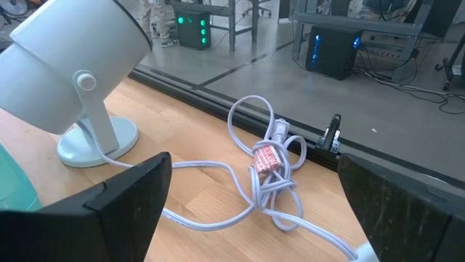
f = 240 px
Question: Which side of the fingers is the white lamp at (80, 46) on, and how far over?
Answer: Roughly 16.6 centimeters left.

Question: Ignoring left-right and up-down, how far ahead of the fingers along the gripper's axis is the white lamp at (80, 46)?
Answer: 15.7 centimeters along the approach axis.

